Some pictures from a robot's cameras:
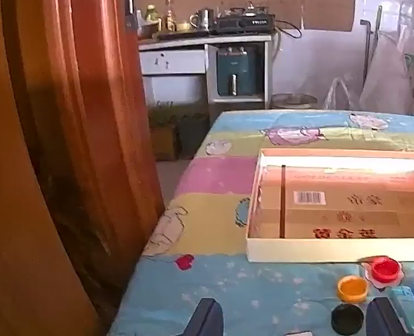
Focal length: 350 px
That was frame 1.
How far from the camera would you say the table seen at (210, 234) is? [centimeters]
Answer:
41.8
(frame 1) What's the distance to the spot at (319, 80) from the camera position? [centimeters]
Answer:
216.2
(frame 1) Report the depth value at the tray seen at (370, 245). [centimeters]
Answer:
32.5
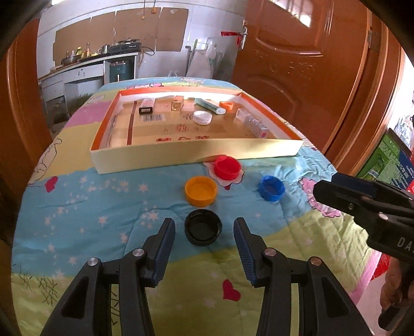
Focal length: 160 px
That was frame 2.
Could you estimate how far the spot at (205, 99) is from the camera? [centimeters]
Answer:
34.7
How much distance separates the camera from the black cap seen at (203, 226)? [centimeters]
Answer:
12.7
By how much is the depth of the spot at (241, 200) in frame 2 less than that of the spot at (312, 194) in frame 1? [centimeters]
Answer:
30.0
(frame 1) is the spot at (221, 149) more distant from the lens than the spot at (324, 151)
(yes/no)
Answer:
yes
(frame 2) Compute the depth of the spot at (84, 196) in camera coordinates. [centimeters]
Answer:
12.7
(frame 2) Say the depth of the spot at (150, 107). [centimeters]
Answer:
24.0
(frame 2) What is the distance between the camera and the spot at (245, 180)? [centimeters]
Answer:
17.9
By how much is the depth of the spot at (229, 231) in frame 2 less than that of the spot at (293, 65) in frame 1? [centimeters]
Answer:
202.3
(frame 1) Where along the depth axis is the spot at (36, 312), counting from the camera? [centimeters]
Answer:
24.0
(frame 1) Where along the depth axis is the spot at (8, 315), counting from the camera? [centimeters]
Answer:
21.0
